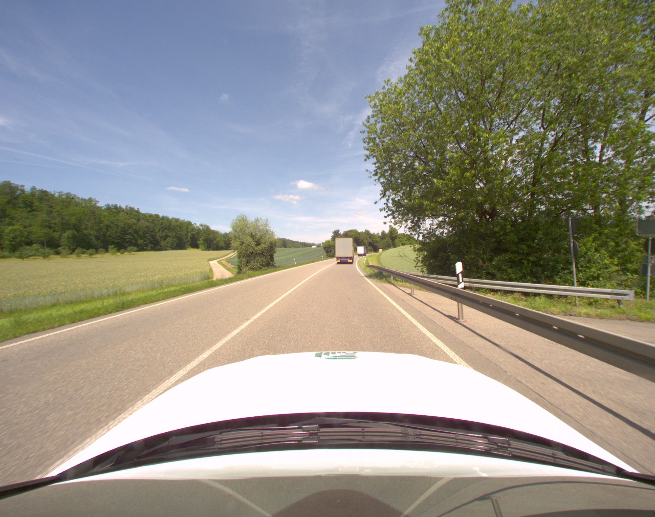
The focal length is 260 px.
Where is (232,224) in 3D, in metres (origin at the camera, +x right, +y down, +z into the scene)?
(-14.63, -5.16, 40.60)

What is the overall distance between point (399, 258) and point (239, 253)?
50.3 m

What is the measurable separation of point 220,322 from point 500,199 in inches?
422

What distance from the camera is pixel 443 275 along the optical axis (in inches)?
551

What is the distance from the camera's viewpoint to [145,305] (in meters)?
8.64

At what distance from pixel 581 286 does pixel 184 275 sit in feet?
111

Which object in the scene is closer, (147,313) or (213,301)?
(147,313)

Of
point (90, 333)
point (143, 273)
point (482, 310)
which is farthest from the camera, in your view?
point (143, 273)

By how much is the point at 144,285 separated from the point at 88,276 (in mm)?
19846

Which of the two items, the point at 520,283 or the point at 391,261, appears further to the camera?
the point at 391,261

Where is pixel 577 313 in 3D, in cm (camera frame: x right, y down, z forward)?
(752, 164, 783)

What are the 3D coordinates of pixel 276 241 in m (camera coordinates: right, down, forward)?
(-7.82, -2.51, 40.10)

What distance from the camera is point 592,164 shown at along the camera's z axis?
9.09 meters

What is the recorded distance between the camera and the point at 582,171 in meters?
8.16

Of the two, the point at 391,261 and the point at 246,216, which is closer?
the point at 246,216

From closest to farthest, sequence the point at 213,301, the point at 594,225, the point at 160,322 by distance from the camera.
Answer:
the point at 160,322
the point at 213,301
the point at 594,225

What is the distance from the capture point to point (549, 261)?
1026 centimetres

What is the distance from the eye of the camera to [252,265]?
37540 millimetres

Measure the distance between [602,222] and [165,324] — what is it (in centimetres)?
1715

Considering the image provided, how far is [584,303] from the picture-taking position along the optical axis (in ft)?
29.8

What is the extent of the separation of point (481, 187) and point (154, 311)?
12.6 metres

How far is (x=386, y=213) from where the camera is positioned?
15.9 m

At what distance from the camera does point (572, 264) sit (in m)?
10.1
